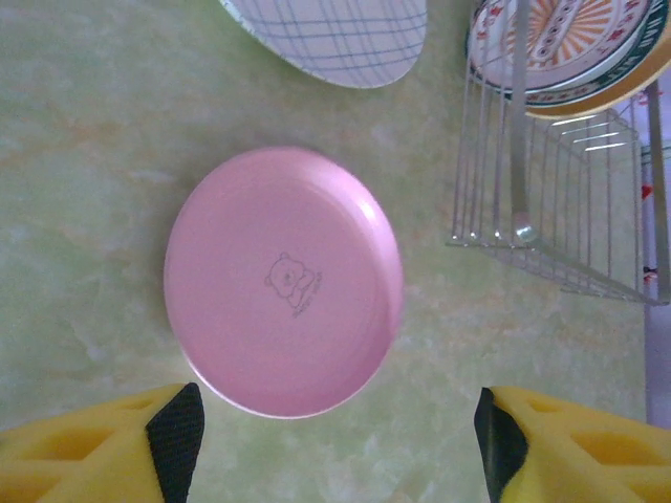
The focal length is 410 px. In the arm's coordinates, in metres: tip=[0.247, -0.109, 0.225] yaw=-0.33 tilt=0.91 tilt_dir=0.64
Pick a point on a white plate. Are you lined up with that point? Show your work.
White plate: pixel (348, 42)
Spot straight below the gripper: (151, 347)
Gap right in the picture ≈ 0.138 m
Gap up in the picture ≈ 0.272 m
Picture right, in the arm's axes = (cos(yaw), sin(yaw)) = (cos(-0.33), sin(-0.33)) = (0.946, -0.324)
Picture up, in the arm's axes = (-sin(yaw), cos(yaw)) = (0.324, 0.946)
Move = gap right * picture right + gap up * picture up = 0.138 * (0.946, -0.324) + 0.272 * (0.324, 0.946) = (0.219, 0.213) m
Target = tip + move = (0.247, -0.109) + (0.219, 0.213) = (0.466, 0.104) m
Length of the move = sqrt(0.219^2 + 0.213^2) = 0.305 m
Lined up (within 0.02 m)? 0.305 >= 0.02, so no
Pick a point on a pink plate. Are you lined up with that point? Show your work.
Pink plate: pixel (285, 275)
Spot straight below the gripper: (151, 347)
Gap right in the picture ≈ 0.093 m
Gap up in the picture ≈ 0.056 m
Picture right, in the arm's axes = (cos(yaw), sin(yaw)) = (cos(-0.33), sin(-0.33)) = (0.946, -0.324)
Picture up, in the arm's axes = (-sin(yaw), cos(yaw)) = (0.324, 0.946)
Move = gap right * picture right + gap up * picture up = 0.093 * (0.946, -0.324) + 0.056 * (0.324, 0.946) = (0.106, 0.023) m
Target = tip + move = (0.247, -0.109) + (0.106, 0.023) = (0.353, -0.086) m
Length of the move = sqrt(0.106^2 + 0.023^2) = 0.108 m
Lined up (within 0.02 m)? 0.108 >= 0.02, so no
